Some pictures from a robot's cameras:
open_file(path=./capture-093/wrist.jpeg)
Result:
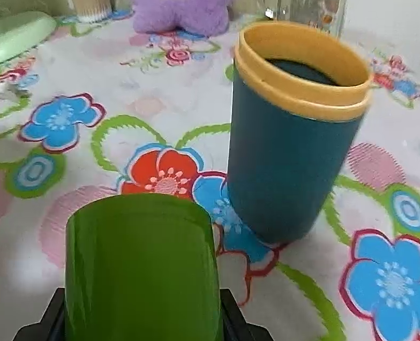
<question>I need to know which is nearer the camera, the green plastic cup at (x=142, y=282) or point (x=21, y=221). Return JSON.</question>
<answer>{"value": "green plastic cup at (x=142, y=282)"}</answer>
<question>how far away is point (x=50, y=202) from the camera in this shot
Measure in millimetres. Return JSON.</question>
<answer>{"value_mm": 204}</answer>
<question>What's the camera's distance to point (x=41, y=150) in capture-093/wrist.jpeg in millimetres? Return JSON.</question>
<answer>{"value_mm": 240}</answer>
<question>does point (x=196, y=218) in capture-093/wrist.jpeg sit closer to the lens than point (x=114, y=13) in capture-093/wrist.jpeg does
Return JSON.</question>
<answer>{"value": true}</answer>
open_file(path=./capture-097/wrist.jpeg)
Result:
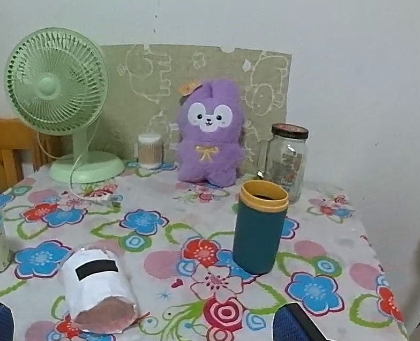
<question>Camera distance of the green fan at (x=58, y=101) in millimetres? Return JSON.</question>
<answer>{"value_mm": 559}</answer>
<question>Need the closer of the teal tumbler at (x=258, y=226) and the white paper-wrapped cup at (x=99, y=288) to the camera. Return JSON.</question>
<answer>{"value": "white paper-wrapped cup"}</answer>
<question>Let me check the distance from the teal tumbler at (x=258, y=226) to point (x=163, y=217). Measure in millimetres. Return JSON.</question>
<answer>{"value_mm": 203}</answer>
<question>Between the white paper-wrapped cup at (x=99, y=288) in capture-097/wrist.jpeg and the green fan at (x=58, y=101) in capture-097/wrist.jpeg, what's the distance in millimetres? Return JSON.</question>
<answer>{"value_mm": 413}</answer>
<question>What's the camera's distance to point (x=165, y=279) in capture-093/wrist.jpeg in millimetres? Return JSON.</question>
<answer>{"value_mm": 81}</answer>
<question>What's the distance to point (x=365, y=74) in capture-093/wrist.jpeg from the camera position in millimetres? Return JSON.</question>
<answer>{"value_mm": 128}</answer>
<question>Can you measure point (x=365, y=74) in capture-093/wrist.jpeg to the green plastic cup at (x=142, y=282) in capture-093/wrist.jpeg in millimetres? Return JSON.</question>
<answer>{"value_mm": 121}</answer>
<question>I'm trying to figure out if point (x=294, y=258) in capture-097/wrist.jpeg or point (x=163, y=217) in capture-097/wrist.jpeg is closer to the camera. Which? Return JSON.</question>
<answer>{"value": "point (x=294, y=258) in capture-097/wrist.jpeg"}</answer>
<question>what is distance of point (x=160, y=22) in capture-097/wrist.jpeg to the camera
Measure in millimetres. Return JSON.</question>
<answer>{"value_mm": 698}</answer>
